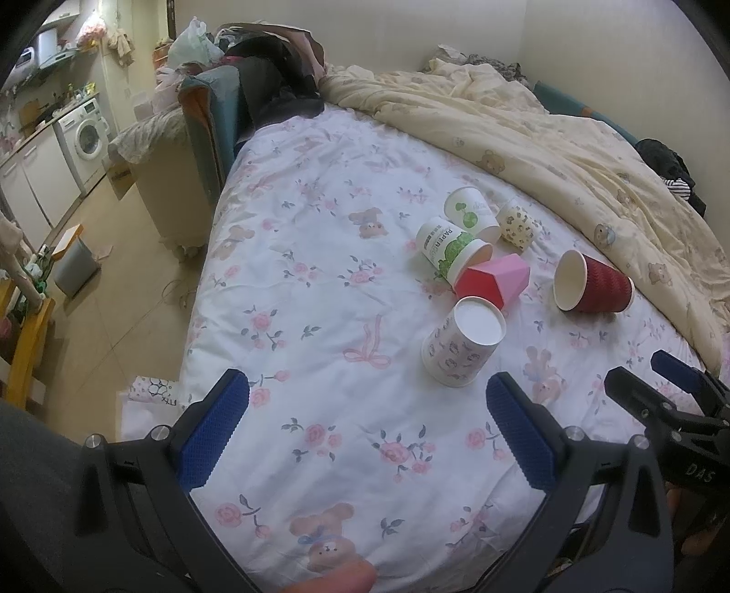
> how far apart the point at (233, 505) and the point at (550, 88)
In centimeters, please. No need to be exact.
189
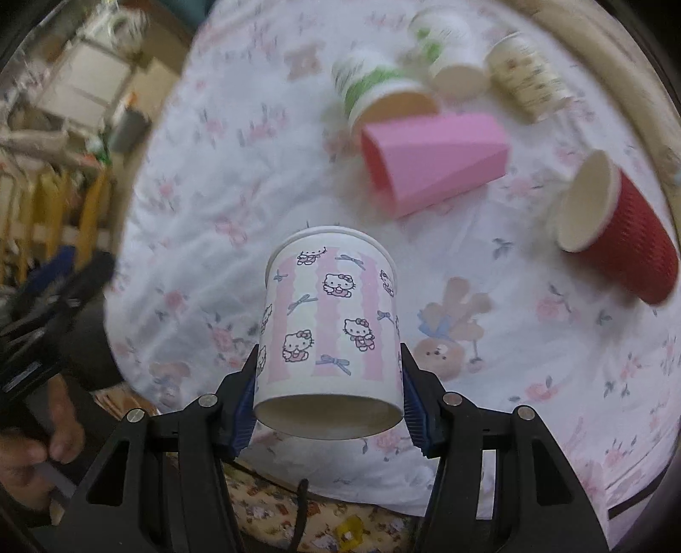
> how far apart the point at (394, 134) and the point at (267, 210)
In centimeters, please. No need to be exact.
13
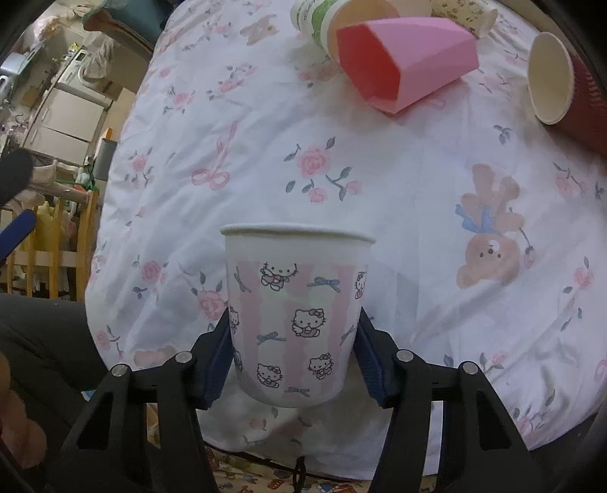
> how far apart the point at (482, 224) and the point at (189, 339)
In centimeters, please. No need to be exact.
21
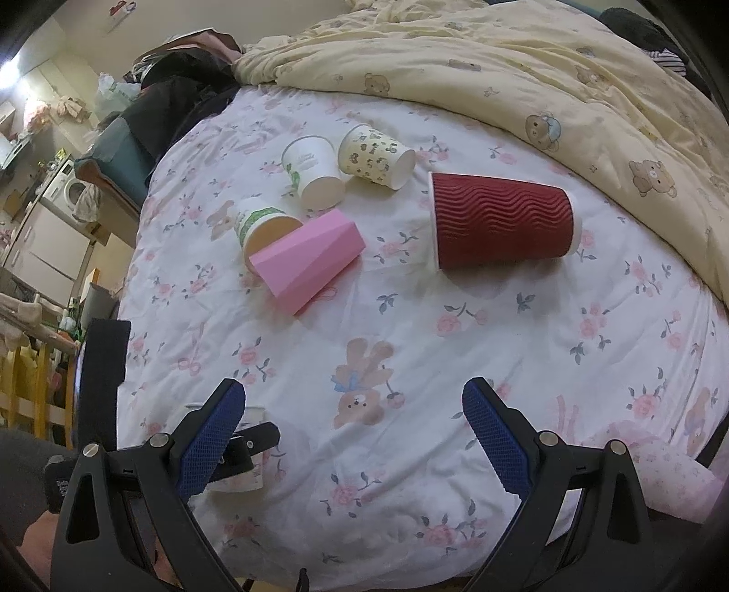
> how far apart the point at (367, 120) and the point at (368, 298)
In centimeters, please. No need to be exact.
31
